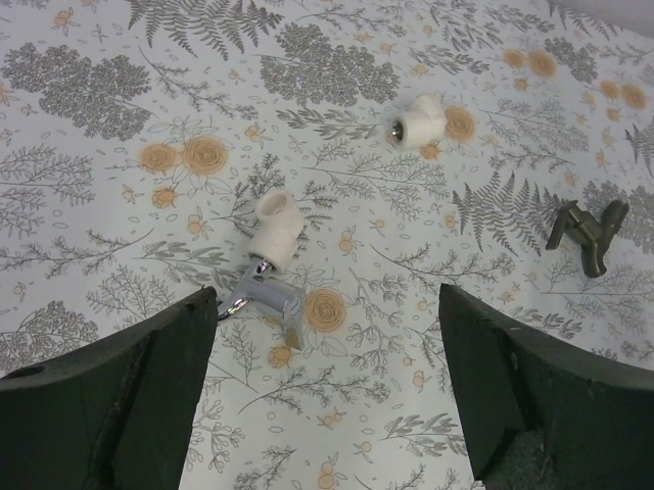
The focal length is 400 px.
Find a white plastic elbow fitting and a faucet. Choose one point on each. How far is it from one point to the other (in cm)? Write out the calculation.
White plastic elbow fitting: pixel (416, 127), depth: about 39.6 cm
Faucet: pixel (594, 235), depth: about 43.0 cm
Gap in the image plane: about 22.7 cm
Depth gap = 43.0 - 39.6 = 3.4 cm
Distance = sqrt(gap in the image plane^2 + depth gap^2) = sqrt(22.7^2 + 3.4^2) = 23.0 cm
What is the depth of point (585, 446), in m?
0.064
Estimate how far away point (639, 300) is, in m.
0.451
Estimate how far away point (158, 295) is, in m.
0.331
